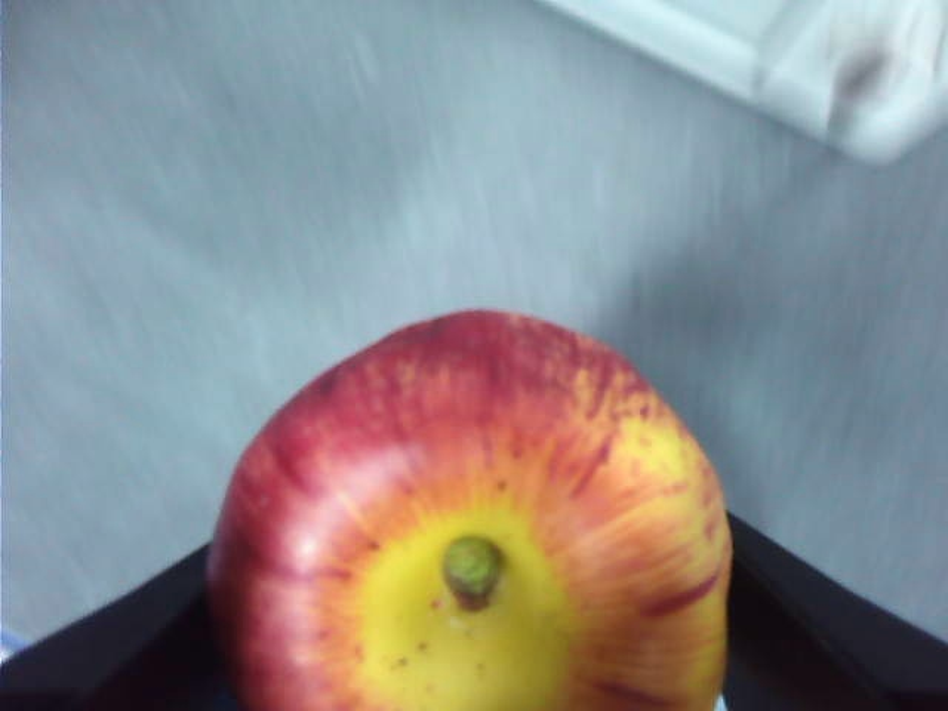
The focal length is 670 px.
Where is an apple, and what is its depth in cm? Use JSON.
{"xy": [474, 517], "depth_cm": 7.3}
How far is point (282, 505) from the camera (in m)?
0.075
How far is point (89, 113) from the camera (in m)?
0.302
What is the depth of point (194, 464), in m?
0.280
